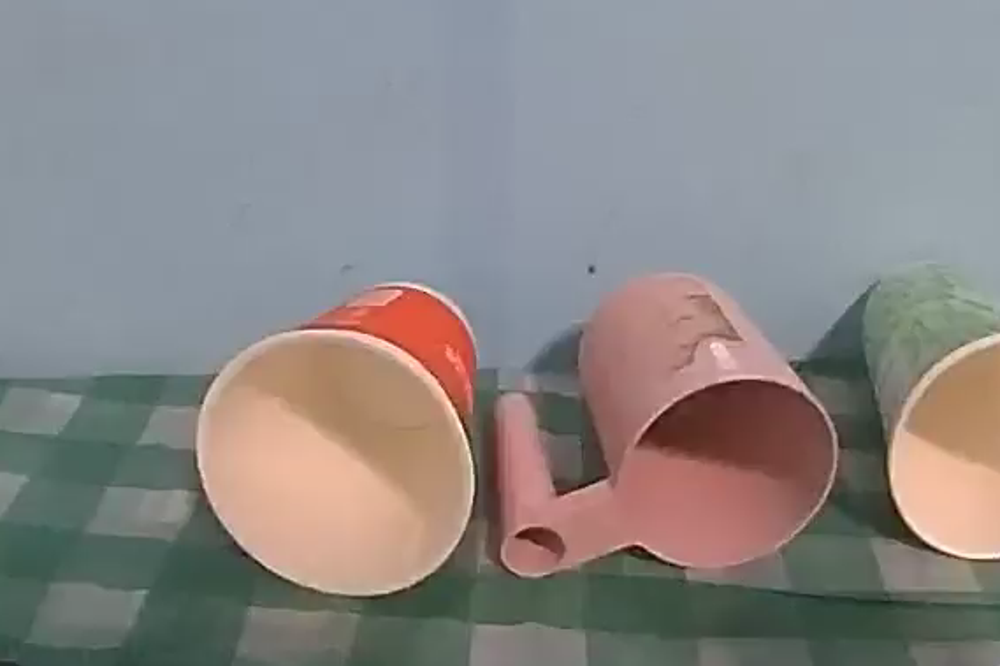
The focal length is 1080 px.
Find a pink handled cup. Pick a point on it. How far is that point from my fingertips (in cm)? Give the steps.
Where the fingertips would meet: pixel (504, 633), depth ≈ 13.1 cm
Pink handled cup: pixel (714, 440), depth ≈ 38.8 cm
Forward = object depth - fingertip depth = 38.8 - 13.1 = 25.7 cm
Right of the fingertips ≈ 7.6 cm
Down from the fingertips ≈ -0.3 cm
Distance = √(forward² + right² + down²) = √(25.7² + 7.6² + (-0.3)²) = 26.8 cm
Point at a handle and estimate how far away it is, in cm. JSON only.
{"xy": [549, 528], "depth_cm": 34.6}
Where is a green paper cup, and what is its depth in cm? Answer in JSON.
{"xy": [999, 415], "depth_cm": 39.2}
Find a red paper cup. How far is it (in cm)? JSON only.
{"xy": [334, 440], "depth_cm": 36.3}
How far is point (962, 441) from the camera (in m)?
0.411
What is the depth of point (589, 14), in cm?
40.9
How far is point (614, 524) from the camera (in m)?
0.350
